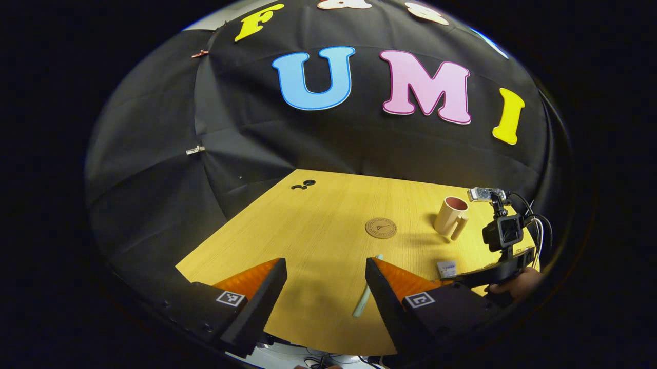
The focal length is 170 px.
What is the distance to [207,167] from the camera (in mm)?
629

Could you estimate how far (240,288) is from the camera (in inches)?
3.34

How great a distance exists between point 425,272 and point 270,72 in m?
0.888

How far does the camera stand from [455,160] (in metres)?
0.518

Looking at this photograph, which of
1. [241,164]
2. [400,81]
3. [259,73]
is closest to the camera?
[400,81]

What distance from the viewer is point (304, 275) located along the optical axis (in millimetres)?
294

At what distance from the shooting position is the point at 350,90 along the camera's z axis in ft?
1.579

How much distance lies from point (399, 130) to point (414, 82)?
9.01 inches

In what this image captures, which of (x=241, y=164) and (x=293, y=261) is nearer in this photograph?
(x=293, y=261)

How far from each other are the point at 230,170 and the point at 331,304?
0.744m

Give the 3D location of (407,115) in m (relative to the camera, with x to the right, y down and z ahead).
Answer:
(0.289, -0.301, 0.486)

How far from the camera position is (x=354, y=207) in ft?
1.693

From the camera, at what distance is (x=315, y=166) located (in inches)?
28.40

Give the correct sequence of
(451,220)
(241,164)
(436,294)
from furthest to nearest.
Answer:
(241,164)
(451,220)
(436,294)

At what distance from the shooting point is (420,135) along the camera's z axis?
518 mm

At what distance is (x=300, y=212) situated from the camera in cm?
49.7

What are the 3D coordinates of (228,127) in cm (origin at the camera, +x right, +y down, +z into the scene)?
(-46.5, -32.7, 61.8)

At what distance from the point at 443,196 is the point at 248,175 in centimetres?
87.2

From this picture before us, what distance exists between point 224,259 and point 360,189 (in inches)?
20.52

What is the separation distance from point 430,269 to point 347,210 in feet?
1.032

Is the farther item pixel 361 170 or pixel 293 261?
pixel 361 170

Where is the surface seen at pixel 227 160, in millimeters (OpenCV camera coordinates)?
(-474, -151, 667)

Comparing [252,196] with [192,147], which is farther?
[252,196]
